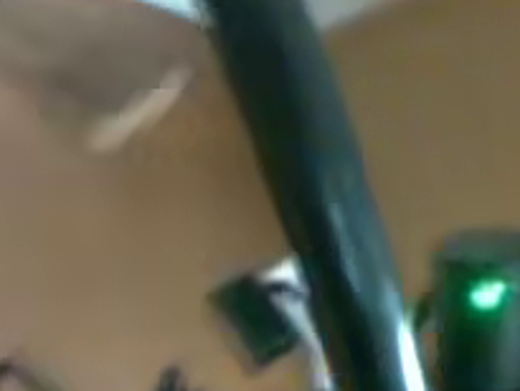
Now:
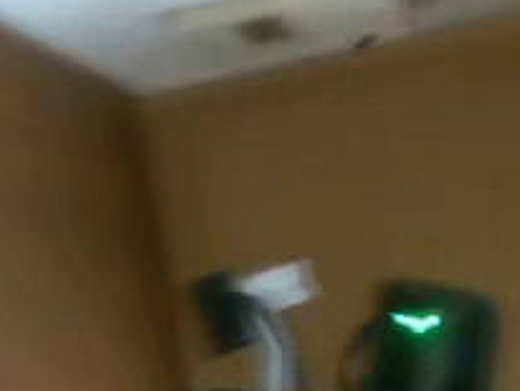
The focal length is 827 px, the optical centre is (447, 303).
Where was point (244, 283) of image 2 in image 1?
moved
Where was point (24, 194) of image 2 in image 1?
[195, 162]
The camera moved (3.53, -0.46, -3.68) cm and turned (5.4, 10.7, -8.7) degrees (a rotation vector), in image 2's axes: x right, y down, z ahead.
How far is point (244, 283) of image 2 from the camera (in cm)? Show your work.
Match in image 1: it moved, so can't triangulate
Depth ≈ 41.0 cm
